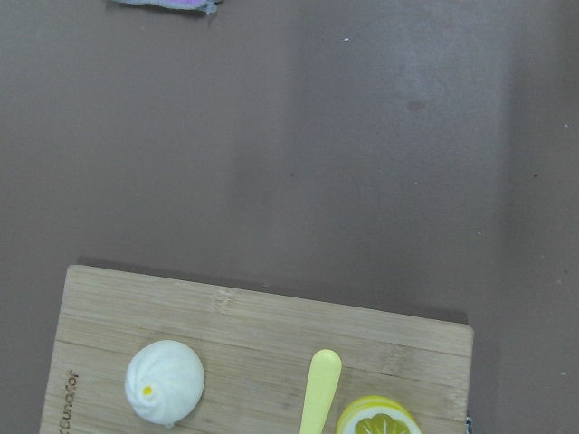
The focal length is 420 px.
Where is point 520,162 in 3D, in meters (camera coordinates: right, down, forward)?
(0.175, -0.041, 0.318)

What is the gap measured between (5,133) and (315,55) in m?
0.308

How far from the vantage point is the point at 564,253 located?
30.6cm

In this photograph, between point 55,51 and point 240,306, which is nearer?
point 240,306

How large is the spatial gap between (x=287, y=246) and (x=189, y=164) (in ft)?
0.375

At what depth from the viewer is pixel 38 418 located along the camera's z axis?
36.8cm

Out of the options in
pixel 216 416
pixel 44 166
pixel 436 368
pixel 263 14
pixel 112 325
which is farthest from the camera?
pixel 44 166

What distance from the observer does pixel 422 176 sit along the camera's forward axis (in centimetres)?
33.0

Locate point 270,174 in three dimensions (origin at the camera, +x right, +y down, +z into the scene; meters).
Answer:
(-0.017, -0.035, 0.354)

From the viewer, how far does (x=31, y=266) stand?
0.387 m

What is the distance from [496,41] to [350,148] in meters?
0.142

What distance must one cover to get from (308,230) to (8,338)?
294 mm

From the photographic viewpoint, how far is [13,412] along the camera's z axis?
1.223 feet

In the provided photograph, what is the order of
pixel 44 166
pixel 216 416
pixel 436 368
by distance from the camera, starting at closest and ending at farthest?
pixel 436 368 < pixel 216 416 < pixel 44 166

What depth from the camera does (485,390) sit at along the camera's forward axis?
1.003ft

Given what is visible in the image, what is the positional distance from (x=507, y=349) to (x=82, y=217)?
1.215 ft

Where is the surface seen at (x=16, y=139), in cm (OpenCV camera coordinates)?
(-26.5, -7.4, 40.4)

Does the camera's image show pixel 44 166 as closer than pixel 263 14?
No

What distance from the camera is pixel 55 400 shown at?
0.348 metres

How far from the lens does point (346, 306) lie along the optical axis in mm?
318

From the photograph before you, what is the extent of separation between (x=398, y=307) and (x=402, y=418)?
7.8 cm

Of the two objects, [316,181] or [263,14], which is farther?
[263,14]

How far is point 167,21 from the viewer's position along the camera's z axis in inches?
15.24
